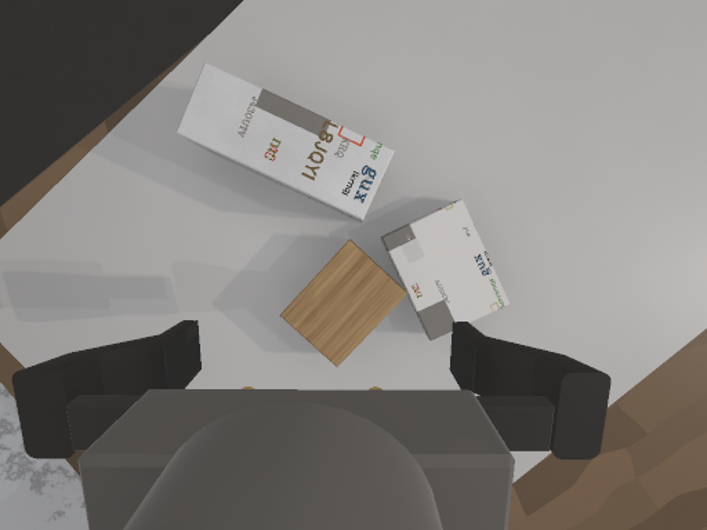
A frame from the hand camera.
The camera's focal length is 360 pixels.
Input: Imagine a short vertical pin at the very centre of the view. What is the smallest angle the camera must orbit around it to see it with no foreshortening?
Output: roughly 85 degrees
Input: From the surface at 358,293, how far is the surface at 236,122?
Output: roughly 110 mm
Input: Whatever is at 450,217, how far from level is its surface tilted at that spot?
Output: roughly 0 degrees
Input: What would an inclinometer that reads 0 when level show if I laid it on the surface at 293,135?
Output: roughly 0 degrees
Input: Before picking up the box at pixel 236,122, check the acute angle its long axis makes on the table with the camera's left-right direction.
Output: roughly 25 degrees
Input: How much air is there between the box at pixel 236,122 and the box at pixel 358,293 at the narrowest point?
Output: roughly 12 mm
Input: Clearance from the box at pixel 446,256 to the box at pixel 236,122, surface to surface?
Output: roughly 14 mm
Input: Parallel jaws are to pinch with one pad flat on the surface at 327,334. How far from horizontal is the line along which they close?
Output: roughly 90 degrees
